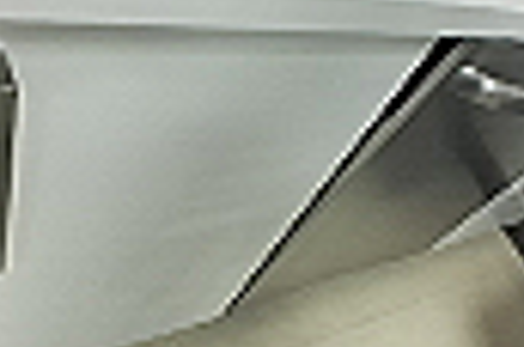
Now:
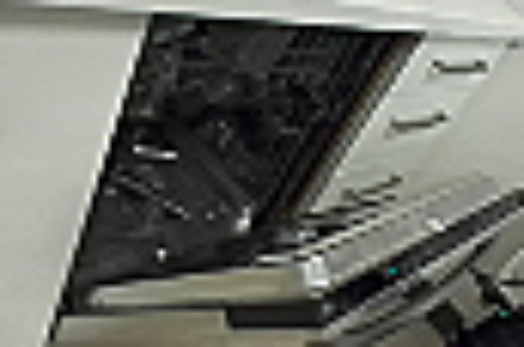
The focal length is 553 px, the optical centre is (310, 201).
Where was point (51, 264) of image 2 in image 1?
[266, 227]
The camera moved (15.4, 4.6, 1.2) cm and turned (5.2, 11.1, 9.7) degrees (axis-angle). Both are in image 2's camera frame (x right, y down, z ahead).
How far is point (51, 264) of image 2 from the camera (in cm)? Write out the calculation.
Same point in image 1: (266, 227)
Lens distortion: small
With the camera's turn undone = (266, 227) rotated by (-5.2, -11.1, -9.7) degrees = (164, 296)
Parallax in x = 164 − 51 = 113 px
Pixels from centre = 164 − 310 = -146 px
Depth = (focal length × move right − pixels from centre × move ahead) ÷ parallax = (553 × 15.4 − (-146) × 1.2) ÷ 113 = (8516.2 − (-175.2)) ÷ 113 = 8691.4 ÷ 113 = 76.9 cm
